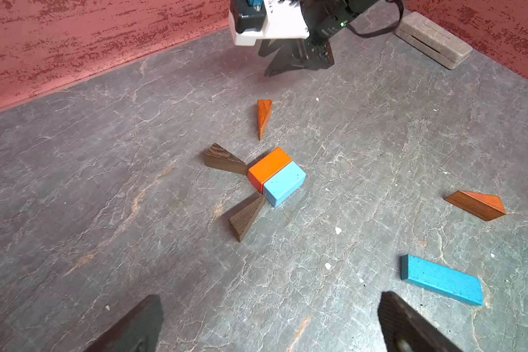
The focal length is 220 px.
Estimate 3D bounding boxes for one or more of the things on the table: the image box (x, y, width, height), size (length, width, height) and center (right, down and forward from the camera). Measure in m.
light blue block: [264, 161, 42, 46]; [0.058, 0.032, 0.029]; [0.027, 0.015, 0.316] m
orange block: [248, 148, 44, 45]; [0.060, 0.028, 0.030]; [0.006, -0.005, 0.326] m

